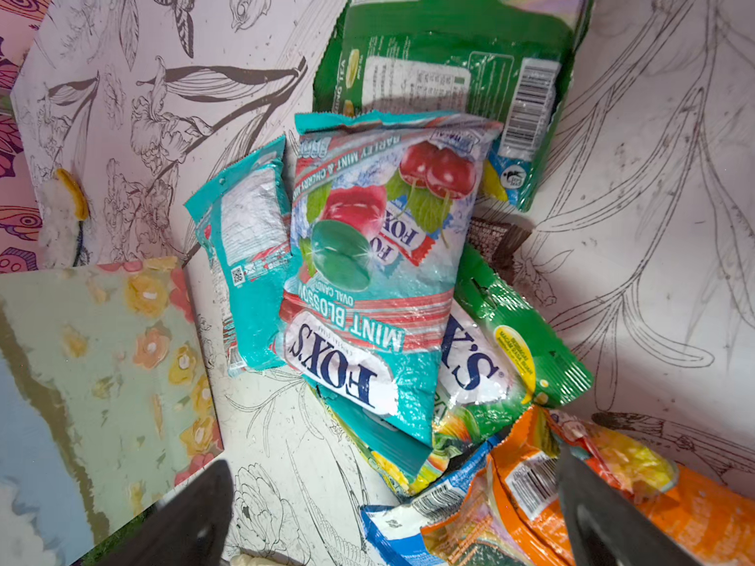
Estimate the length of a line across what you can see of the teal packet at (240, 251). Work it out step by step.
True span ≈ 16.0 cm
Endpoints: (234, 164), (250, 369)
Span in the image = √((250 - 234)² + (369 - 164)²) = 206 px
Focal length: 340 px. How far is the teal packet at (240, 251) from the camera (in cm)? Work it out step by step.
Distance from the camera = focal length × true span / span in the image = 340 × 16.0 / 206 = 26.4 cm
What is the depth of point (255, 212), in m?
0.246
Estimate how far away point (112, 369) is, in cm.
28.2
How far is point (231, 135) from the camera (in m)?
0.292
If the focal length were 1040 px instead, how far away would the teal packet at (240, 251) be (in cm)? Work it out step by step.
Distance from the camera = focal length × true span / span in the image = 1040 × 16.0 / 206 = 80.8 cm
